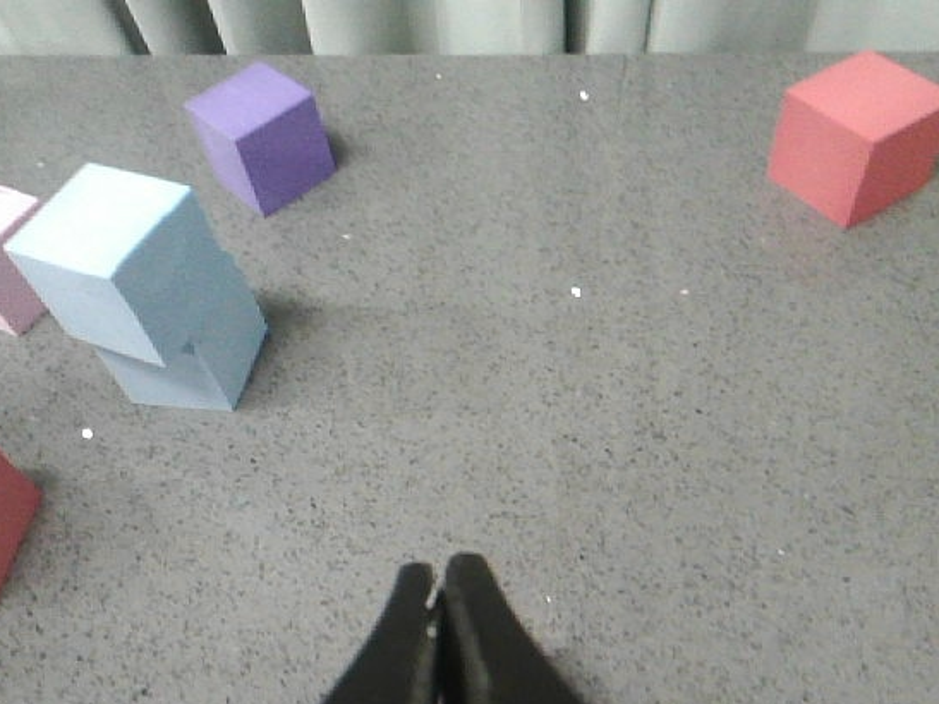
(1) Let's figure out how wide the red cube is. (Unit: inches) Round it. Write numbers in words.
Solution: Four inches
(2) Checking: how far is the red cube from my camera right now? (Unit: inches) Round it. Write numbers in words.
Solution: Seventeen inches
